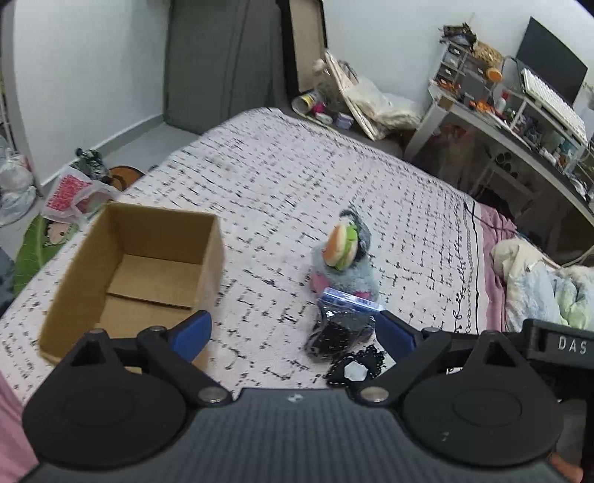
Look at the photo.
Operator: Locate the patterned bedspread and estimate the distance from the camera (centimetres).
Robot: <297, 178>, 53.1 cm
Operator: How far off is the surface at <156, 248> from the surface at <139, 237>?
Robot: 2.8 cm
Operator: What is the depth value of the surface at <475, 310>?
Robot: 40.0 cm
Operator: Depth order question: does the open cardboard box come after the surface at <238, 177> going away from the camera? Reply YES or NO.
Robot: NO
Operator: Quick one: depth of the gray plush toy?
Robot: 31.3 cm
